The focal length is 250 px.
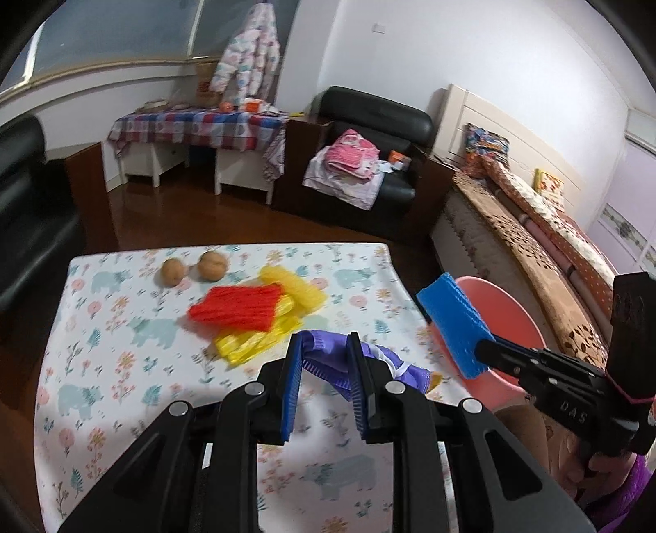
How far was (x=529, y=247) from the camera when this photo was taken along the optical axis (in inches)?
27.62

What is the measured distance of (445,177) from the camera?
113.8cm

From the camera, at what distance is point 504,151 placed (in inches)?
52.39

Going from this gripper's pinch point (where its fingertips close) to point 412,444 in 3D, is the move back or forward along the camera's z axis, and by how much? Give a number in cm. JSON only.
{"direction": "back", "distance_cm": 7.8}

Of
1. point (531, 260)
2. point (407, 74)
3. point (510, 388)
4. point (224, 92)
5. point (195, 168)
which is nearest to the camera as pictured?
point (510, 388)

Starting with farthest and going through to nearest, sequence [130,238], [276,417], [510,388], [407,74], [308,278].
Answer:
[407,74]
[130,238]
[308,278]
[510,388]
[276,417]

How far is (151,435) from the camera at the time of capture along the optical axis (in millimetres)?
50

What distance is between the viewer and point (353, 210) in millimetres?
1337

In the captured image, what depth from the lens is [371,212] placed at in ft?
4.344

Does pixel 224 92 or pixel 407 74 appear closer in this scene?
pixel 224 92

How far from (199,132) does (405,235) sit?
1.330 meters

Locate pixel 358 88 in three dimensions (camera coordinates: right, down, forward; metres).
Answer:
(0.241, -1.383, 1.457)

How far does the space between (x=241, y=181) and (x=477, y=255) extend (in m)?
1.330

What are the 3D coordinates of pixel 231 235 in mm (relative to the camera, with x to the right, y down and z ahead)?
(-471, -211, 1190)

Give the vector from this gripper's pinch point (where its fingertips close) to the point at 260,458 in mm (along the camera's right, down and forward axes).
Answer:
(-55, 117, 38)

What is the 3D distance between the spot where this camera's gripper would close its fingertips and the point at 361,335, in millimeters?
174

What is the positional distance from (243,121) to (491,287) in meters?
1.332

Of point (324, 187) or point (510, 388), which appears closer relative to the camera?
point (510, 388)

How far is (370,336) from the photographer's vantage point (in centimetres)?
29.7

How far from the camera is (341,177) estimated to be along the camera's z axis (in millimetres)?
1185

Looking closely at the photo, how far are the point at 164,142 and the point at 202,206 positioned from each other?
63.1cm

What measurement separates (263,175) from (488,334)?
1428 millimetres

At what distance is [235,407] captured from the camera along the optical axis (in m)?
0.069

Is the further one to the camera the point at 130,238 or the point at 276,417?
the point at 130,238

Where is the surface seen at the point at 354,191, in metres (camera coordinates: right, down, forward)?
(0.140, -0.432, 1.209)

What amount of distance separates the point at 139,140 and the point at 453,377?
1925 mm

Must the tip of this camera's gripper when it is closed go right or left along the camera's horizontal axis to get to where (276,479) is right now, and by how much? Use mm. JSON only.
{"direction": "left", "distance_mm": 41}
